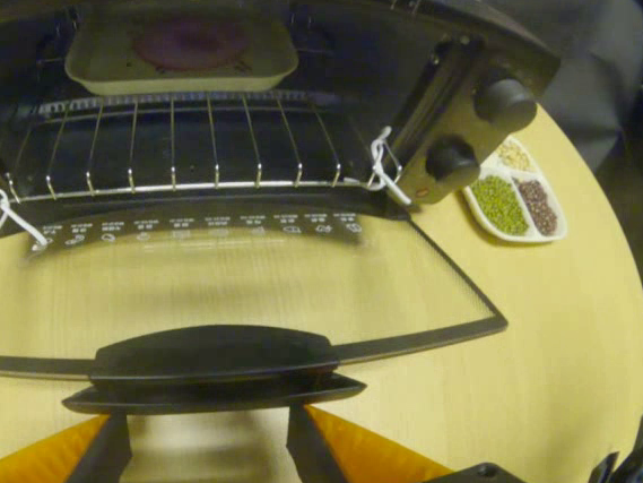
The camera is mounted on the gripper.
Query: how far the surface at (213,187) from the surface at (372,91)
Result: 13.7cm
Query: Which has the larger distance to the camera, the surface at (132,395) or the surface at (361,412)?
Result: The surface at (361,412)
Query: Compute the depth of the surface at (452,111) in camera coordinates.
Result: 19.6cm
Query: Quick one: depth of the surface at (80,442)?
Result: 8.7cm
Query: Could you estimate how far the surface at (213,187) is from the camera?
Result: 24.4cm
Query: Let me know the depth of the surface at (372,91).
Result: 22.8cm
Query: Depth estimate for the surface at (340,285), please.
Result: 24.9cm
